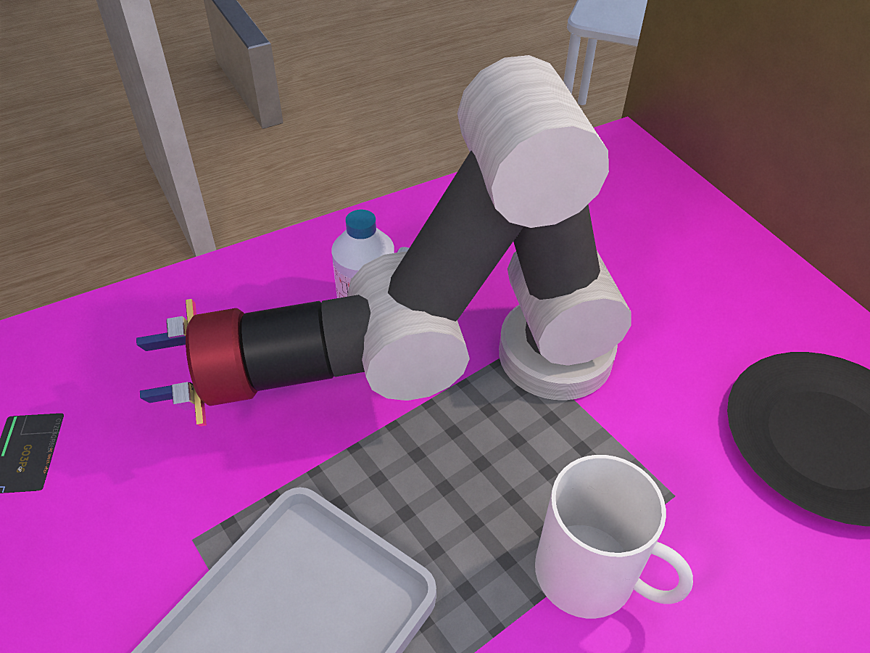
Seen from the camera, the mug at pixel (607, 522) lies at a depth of 67cm.
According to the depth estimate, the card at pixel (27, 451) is 73cm from the camera.
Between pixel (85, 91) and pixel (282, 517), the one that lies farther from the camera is pixel (85, 91).
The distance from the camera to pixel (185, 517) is 69cm.
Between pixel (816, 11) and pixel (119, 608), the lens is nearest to pixel (119, 608).
